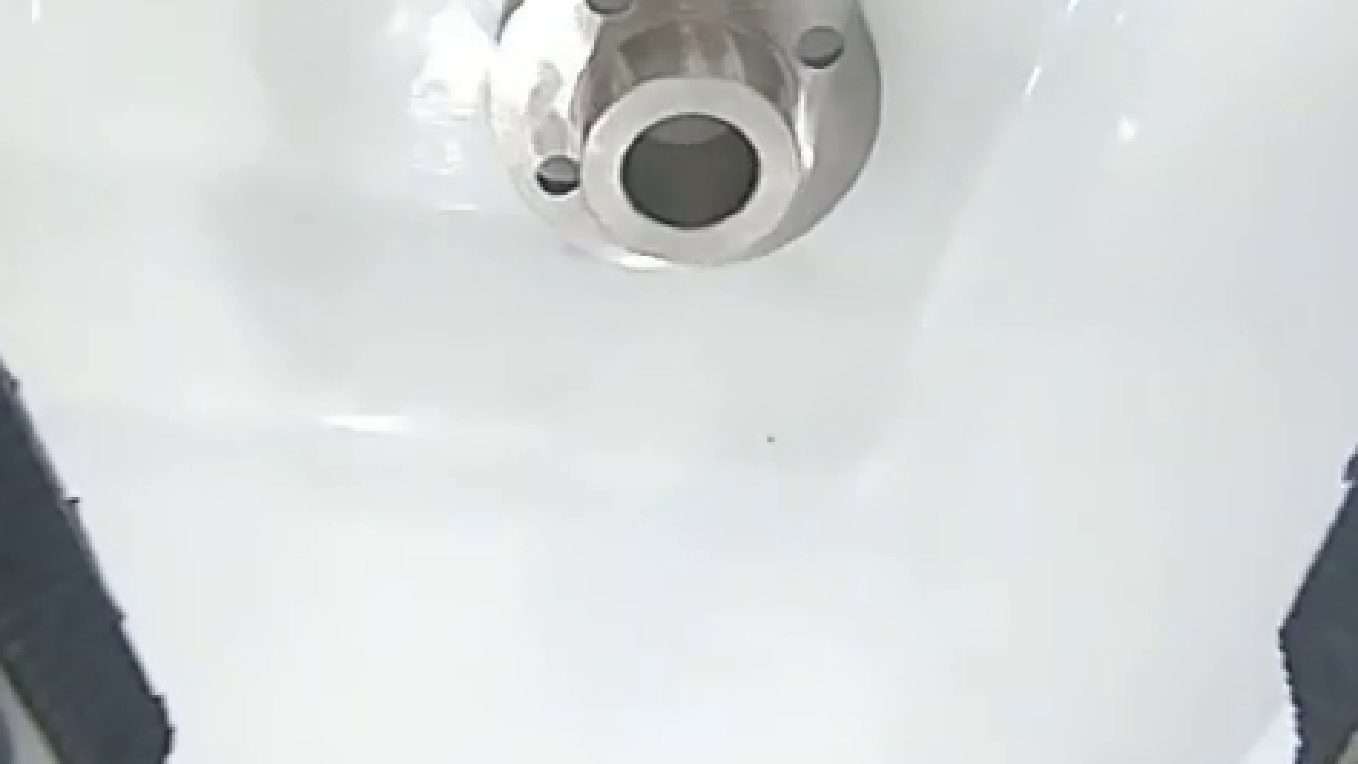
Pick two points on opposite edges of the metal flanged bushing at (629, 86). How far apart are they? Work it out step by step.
True size: about 5.5 cm
Opposite edges: (492, 86), (879, 86)
Apparent size = 879 - 492 = 387 px
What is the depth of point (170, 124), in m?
0.202
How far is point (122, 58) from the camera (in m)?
0.195
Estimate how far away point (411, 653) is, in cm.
28.2
